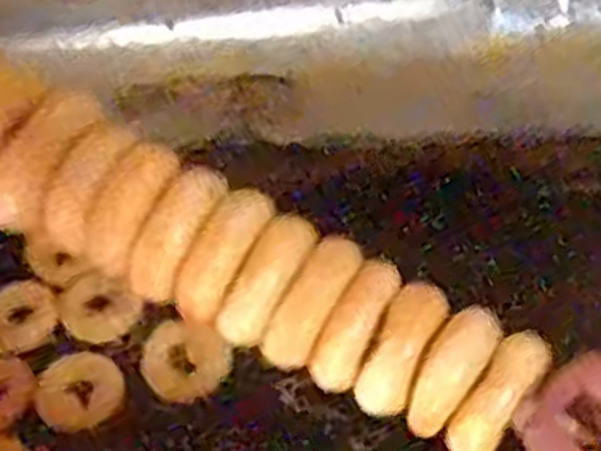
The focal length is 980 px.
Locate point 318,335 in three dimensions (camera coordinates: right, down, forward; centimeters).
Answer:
(1.1, 5.8, 53.0)

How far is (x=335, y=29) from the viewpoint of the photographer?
36.98 inches

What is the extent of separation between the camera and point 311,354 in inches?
20.74

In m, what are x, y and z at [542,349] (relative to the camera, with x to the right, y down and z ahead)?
(0.132, 0.068, 0.522)

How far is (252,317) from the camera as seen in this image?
530mm

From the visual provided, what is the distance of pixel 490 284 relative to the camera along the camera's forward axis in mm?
960

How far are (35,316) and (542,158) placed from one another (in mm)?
498

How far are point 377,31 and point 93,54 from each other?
0.254 meters

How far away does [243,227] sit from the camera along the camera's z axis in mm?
540

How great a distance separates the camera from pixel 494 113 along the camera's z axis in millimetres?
947

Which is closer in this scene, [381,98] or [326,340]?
[326,340]

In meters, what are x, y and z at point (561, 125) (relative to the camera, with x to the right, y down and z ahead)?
(0.253, -0.100, 0.936)

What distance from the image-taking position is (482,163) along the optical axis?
0.954 metres

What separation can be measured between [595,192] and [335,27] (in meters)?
0.287

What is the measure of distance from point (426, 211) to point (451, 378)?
0.462 m

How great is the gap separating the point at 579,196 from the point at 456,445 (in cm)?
47.4

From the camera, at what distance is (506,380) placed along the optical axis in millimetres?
517

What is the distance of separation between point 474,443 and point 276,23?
1.738 feet

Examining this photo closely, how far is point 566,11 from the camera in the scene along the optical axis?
895 mm
